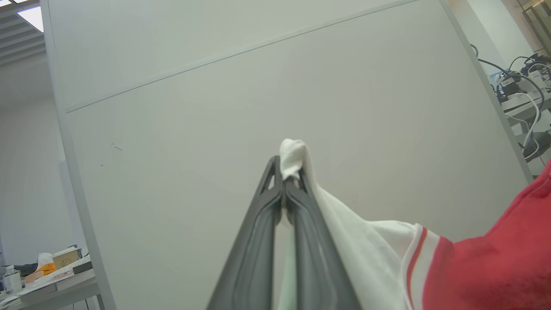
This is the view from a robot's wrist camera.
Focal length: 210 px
the spot at pixel <196, 141> camera distance (centimeters): 52.7
direct distance the spot at pixel <219, 122>–the spot at pixel <475, 186> (centimeters): 70.8
the spot at pixel <196, 141>–the plain pale wall at <215, 107> distance (centimeters): 9.9
the plain pale wall at <215, 107> distance to camera (centimeters): 54.0
Euclidean distance the spot at pixel <369, 145> to the spot at pixel <224, 214> (centimeters): 40.7
distance camera to the spot at pixel <346, 67> (centimeters): 56.4
